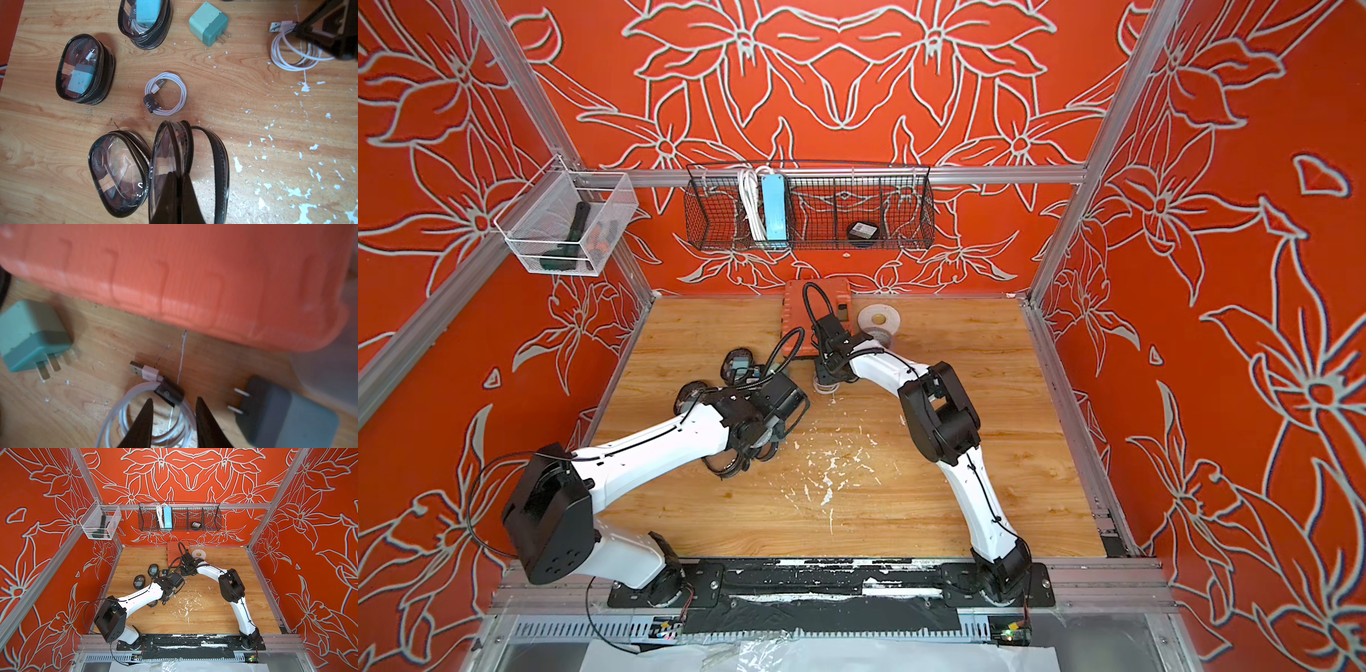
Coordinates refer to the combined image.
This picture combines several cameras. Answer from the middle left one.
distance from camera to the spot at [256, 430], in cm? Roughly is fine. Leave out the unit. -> 8
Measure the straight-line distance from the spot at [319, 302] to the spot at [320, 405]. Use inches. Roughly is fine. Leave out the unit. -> 3
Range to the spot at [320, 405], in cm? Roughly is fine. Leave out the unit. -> 8
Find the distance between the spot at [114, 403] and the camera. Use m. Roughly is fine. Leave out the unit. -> 0.12
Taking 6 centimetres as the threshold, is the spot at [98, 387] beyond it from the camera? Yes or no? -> Yes
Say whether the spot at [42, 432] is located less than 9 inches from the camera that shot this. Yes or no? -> Yes
